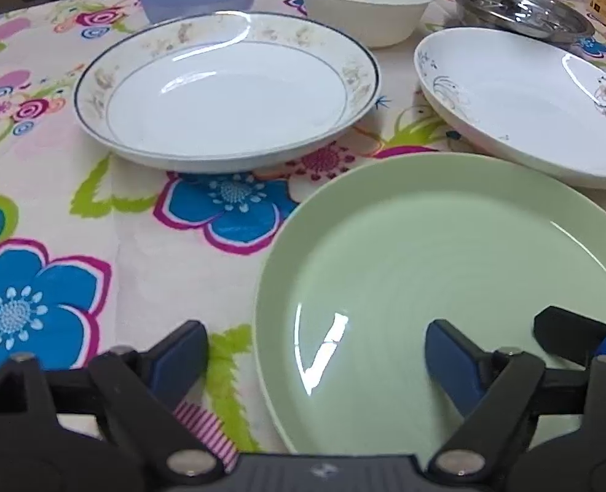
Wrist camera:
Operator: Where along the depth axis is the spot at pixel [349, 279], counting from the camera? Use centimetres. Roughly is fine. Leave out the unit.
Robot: 18
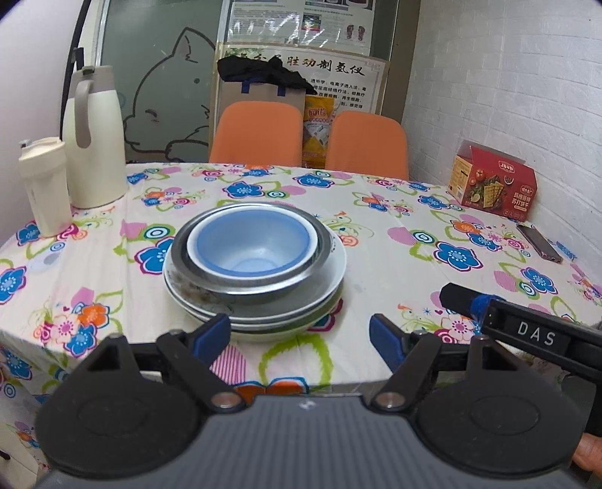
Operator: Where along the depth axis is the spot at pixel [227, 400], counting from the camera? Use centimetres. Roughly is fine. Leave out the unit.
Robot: 6
